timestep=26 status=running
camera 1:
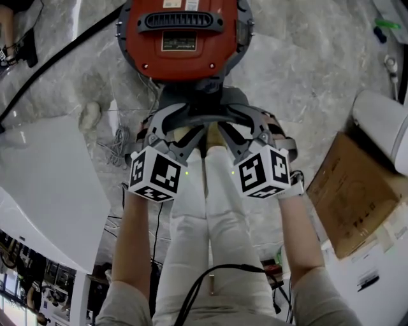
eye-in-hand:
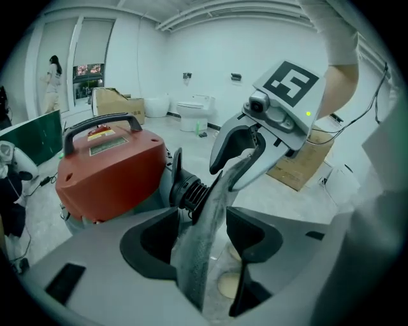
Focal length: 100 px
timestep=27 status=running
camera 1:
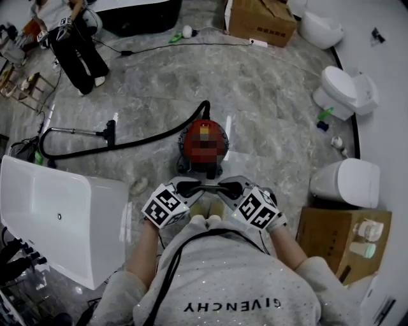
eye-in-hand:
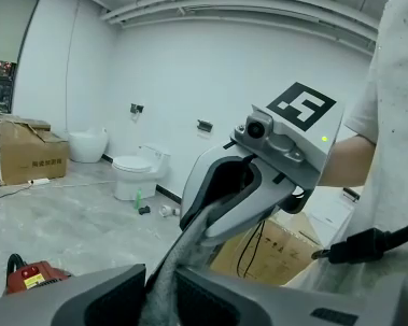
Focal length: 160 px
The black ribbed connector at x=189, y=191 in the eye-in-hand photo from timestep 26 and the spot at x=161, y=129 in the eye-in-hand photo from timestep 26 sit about 154.6 cm from each other.
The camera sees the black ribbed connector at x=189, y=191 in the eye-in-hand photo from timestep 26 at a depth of 13.3 cm.
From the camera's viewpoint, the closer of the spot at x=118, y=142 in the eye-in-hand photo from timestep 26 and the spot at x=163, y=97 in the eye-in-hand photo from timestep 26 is the spot at x=118, y=142 in the eye-in-hand photo from timestep 26.
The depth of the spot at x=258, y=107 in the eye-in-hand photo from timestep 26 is 10.1 cm.
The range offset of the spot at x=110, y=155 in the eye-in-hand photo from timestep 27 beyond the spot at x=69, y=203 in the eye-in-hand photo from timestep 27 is 144.3 cm.
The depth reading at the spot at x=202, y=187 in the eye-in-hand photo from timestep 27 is 16.2 cm.
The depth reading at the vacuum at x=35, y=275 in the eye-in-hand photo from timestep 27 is 24.1 cm.
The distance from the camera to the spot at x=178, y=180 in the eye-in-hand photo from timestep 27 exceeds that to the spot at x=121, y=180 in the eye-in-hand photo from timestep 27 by 58.6 cm.
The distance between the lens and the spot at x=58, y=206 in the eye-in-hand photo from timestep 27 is 103.8 cm.
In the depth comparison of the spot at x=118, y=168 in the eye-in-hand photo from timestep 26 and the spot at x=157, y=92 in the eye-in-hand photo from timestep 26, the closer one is the spot at x=118, y=168 in the eye-in-hand photo from timestep 26.
